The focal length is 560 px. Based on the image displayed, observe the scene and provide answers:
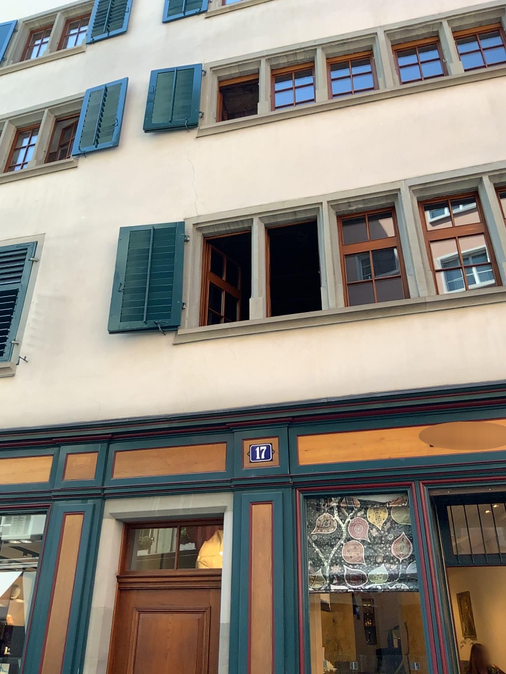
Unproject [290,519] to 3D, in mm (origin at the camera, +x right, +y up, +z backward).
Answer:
(289, -1482, -4551)

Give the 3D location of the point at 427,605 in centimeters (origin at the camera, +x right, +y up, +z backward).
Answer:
(122, -192, -399)

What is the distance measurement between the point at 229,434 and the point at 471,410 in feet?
6.61

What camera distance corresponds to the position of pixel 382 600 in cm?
424

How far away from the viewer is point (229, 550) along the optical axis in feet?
15.0

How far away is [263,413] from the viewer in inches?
192

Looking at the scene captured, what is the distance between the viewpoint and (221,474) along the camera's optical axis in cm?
485

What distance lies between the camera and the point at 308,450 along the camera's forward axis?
4.73 meters

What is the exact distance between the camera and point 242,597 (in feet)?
14.3

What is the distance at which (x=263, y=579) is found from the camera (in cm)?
434

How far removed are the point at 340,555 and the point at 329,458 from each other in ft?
2.47

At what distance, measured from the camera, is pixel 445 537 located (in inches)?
165

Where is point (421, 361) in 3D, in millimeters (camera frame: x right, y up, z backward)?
(1429, -217, -4805)

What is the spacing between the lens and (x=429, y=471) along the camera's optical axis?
439 cm
